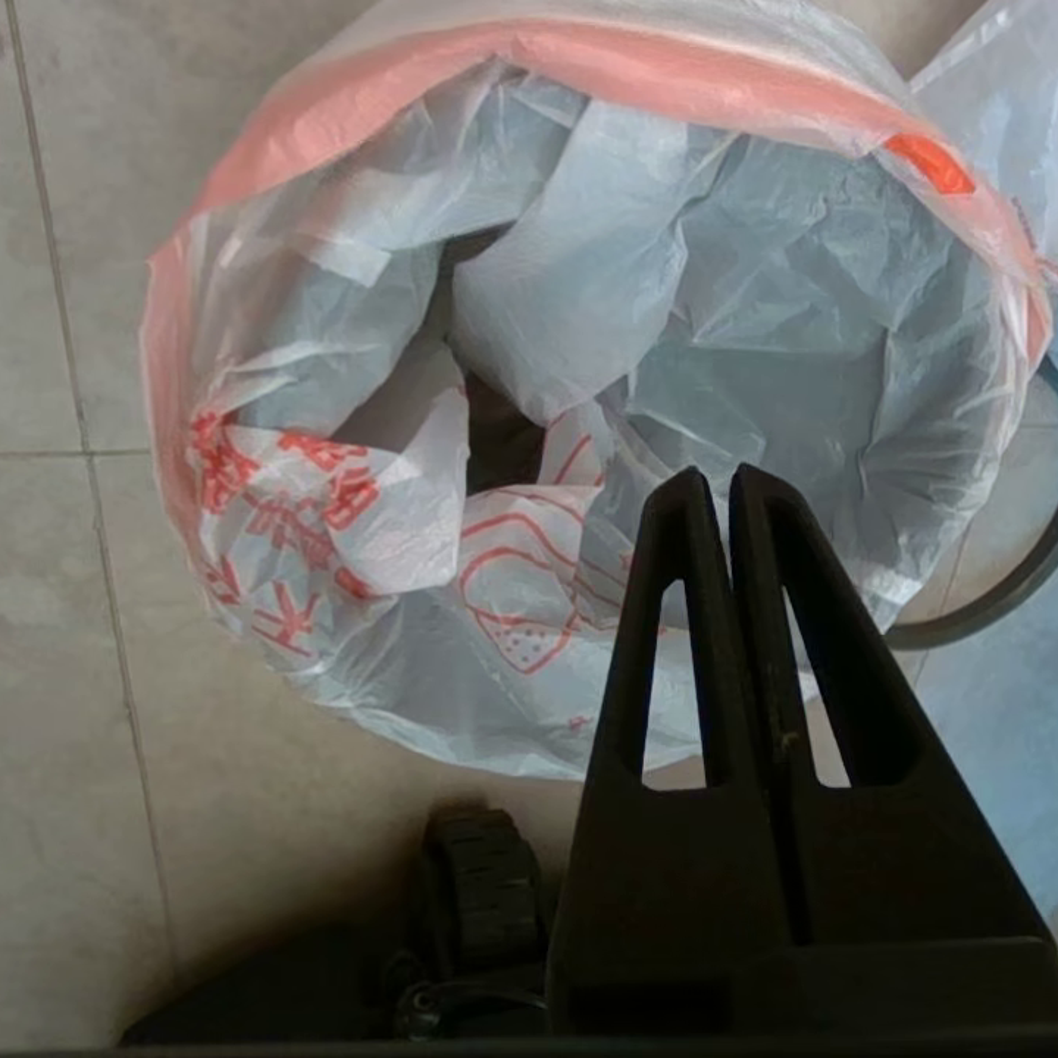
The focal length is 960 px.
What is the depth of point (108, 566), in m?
0.536
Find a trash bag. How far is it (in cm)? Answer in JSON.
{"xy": [592, 247], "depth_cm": 26.3}
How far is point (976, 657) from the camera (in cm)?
83.8
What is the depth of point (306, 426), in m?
0.253
